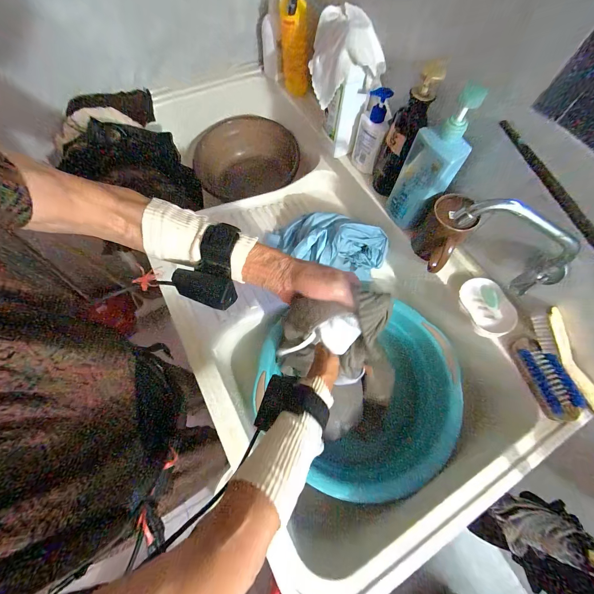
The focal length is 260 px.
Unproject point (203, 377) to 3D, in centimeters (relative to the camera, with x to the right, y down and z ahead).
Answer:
(-15.6, 13.6, 44.2)

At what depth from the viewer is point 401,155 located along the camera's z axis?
520mm

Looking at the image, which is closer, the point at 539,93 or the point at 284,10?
the point at 539,93

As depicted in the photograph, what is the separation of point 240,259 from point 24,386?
20.2 centimetres

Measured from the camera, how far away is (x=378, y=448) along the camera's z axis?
507 millimetres

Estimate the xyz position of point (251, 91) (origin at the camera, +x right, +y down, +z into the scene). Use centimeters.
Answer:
(-13.9, -62.6, 80.4)

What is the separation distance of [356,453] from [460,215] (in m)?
0.45

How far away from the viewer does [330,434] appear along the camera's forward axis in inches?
21.25

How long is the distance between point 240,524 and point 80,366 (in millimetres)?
194

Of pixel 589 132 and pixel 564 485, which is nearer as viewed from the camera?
pixel 589 132

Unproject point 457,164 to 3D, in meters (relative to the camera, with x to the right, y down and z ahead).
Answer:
(0.268, -0.222, 0.440)

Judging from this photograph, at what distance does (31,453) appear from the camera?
18.6 centimetres

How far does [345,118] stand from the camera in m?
0.58

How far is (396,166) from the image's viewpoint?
54.8cm

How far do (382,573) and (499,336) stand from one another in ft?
1.38

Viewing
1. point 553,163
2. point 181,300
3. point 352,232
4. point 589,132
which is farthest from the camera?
point 352,232

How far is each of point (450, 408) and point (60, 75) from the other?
3.782 ft

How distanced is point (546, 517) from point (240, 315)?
627mm

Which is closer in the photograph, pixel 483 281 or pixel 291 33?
pixel 483 281

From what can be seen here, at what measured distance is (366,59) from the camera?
467mm

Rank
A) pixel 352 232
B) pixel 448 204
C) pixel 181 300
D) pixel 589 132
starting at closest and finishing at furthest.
1. pixel 589 132
2. pixel 448 204
3. pixel 181 300
4. pixel 352 232

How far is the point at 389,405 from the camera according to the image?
55.1 cm

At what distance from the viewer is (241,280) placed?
0.32 meters
